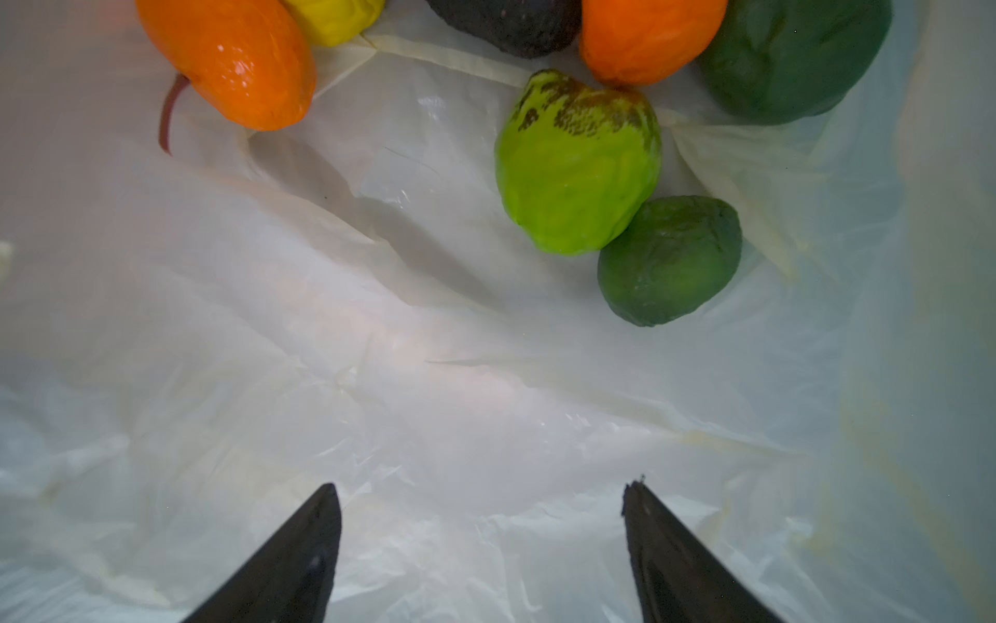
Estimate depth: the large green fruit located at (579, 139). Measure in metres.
Depth: 0.133 metres.
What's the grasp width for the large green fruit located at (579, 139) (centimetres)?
About 7.1 centimetres.
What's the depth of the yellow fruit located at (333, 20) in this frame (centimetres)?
The yellow fruit located at (333, 20) sits about 15.2 centimetres away.
